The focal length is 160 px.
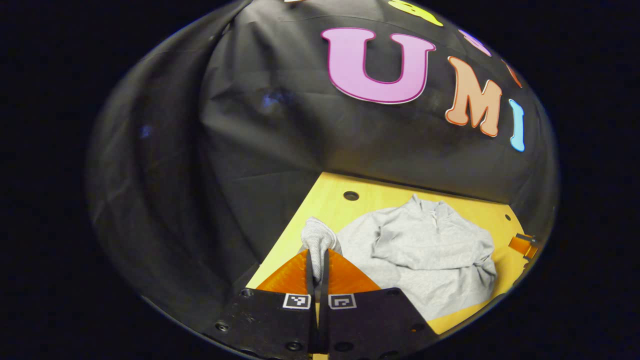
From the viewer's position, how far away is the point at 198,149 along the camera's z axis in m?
0.41

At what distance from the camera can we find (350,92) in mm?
386

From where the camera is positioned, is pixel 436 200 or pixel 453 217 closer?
pixel 453 217

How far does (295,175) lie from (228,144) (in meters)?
0.28

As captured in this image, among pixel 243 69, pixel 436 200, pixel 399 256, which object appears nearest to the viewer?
pixel 399 256

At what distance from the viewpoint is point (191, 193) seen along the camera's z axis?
0.39 metres

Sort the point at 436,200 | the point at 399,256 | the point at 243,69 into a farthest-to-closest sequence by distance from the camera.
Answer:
the point at 436,200
the point at 243,69
the point at 399,256

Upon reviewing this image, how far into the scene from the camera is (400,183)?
1.849 feet

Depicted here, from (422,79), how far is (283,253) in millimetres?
629

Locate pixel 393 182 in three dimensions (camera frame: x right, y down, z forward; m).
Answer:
(0.285, 0.003, 0.578)

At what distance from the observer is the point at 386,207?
46.6 cm

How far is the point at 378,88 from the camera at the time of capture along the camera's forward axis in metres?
0.36

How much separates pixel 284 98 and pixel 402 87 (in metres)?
0.35

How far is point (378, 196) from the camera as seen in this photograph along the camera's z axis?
0.52 meters

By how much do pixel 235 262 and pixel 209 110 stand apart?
2.553ft

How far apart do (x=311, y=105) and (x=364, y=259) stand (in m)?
0.48

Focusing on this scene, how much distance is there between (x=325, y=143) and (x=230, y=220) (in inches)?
21.79

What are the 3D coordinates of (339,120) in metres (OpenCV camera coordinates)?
(0.060, -0.210, 0.453)

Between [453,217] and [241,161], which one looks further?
[241,161]

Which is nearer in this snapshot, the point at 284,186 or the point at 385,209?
the point at 385,209

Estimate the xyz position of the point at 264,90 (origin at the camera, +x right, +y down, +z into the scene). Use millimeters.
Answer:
(-172, -323, 402)

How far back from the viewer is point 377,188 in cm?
56.0

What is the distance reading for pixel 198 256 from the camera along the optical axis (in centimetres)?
39.9
